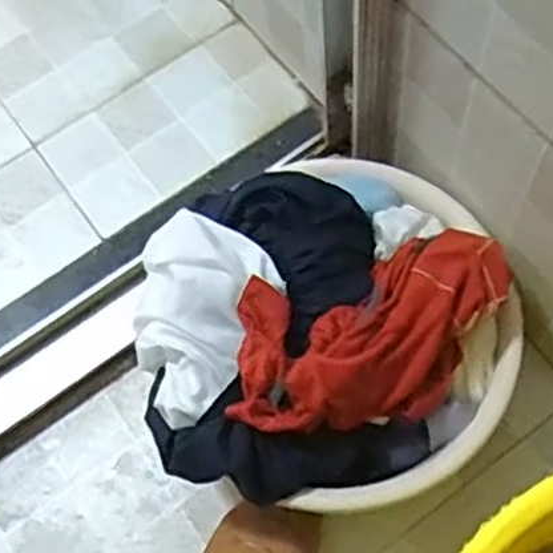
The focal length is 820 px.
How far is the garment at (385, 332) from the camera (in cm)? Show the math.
Opposite edges: (237, 357), (509, 289)
Physical span: about 22.8 cm
Apparent span = sqrt((509 - 237)^2 + (357 - 289)^2) = 280 px
Depth = focal length * physical span / apparent span = 820 * 22.8 / 280 = 66.8 cm
